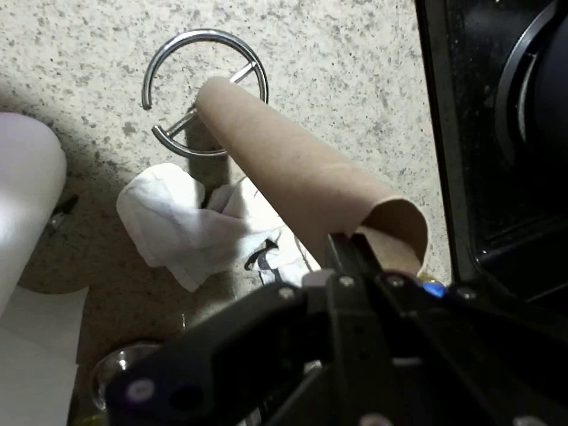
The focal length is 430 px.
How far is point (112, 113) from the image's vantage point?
44.6 cm

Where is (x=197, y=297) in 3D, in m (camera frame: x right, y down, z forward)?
(-0.114, 0.110, 0.564)

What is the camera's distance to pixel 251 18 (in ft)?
1.456

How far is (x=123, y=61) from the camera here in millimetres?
429

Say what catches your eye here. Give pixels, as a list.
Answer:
- tube (291,160)

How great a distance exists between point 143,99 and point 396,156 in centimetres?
31.4

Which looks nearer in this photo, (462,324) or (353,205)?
(462,324)

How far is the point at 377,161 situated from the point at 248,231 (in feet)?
0.643

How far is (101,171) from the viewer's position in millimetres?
467

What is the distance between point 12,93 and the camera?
0.414m

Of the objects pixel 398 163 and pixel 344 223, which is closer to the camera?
pixel 344 223

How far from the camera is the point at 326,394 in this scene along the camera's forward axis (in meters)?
0.087

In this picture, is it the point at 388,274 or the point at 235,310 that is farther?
the point at 388,274

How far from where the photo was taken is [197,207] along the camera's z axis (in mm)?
483

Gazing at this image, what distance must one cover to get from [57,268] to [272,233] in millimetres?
255

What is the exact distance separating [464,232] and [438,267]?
8.1 cm

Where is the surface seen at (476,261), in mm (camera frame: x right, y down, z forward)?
(259, 66, 599)

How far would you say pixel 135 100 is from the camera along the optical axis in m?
0.447
